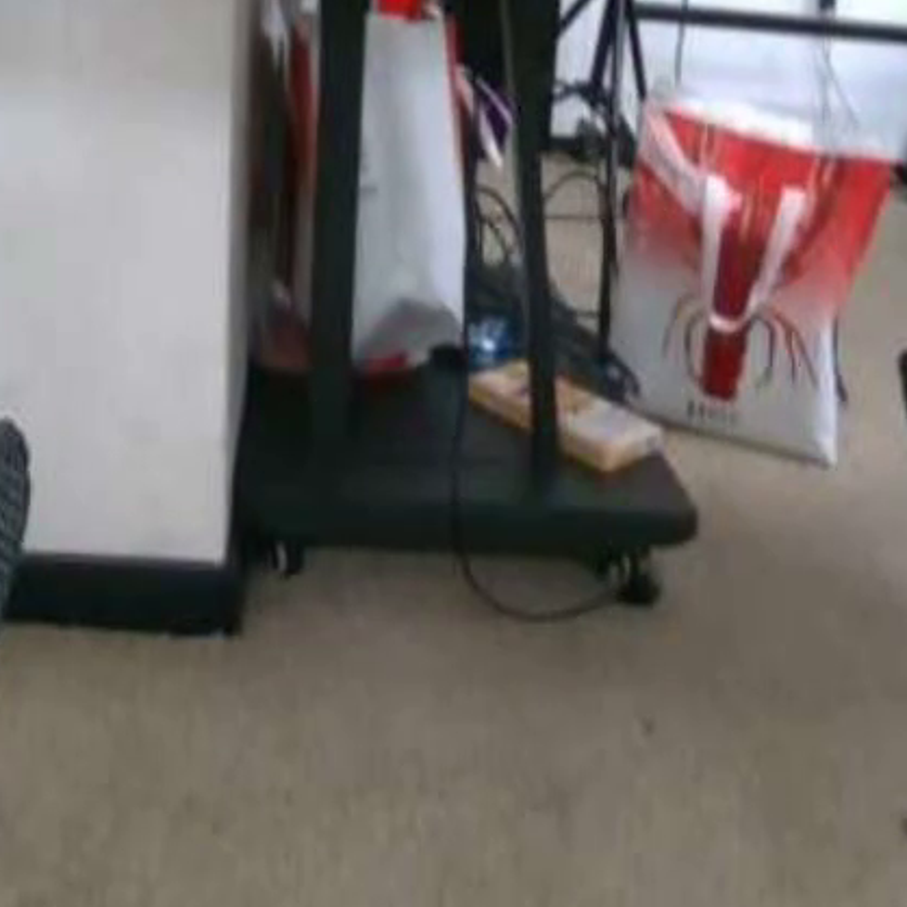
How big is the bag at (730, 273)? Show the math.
True size ≈ 26.1 cm
Edge pixels: (623, 252), (846, 296)
Size in pixels = √((846 - 623)² + (296 - 252)²) = 227 px
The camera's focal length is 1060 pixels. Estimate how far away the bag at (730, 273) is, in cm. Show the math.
Depth = focal length × true size / size in pixels = 1060 × 26.1 / 227 = 121.9 cm
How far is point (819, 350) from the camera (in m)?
1.252
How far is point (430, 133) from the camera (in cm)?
104.6
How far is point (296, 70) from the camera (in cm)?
106.9
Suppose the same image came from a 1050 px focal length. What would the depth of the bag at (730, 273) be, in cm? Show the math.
Depth = focal length × true size / size in pixels = 1050 × 26.1 / 227 = 120.7 cm
